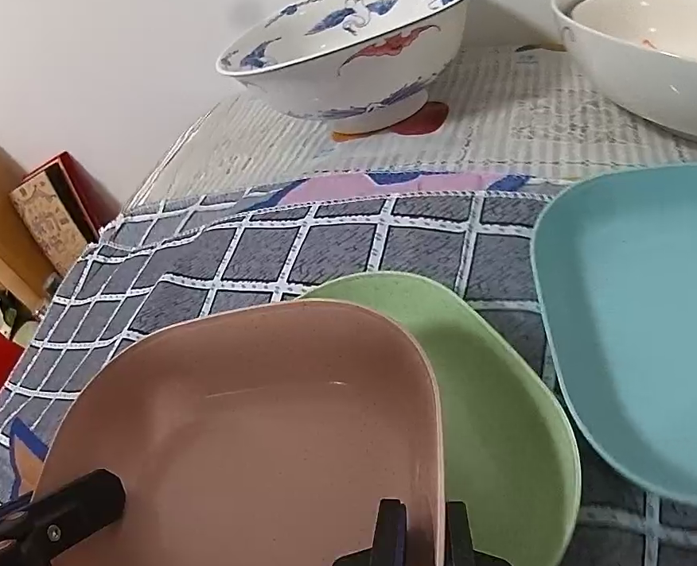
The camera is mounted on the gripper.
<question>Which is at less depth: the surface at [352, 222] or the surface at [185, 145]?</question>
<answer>The surface at [352, 222], it seems.</answer>
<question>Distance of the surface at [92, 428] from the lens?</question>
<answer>It's about 6.6 inches away.</answer>
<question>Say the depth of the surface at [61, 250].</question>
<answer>That's 28.0 inches.</answer>
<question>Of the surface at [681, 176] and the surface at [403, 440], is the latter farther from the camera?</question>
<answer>No</answer>
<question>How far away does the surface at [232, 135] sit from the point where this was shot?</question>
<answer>16.2 inches.</answer>
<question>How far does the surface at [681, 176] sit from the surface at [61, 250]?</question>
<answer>Around 32.0 inches, point to point.</answer>
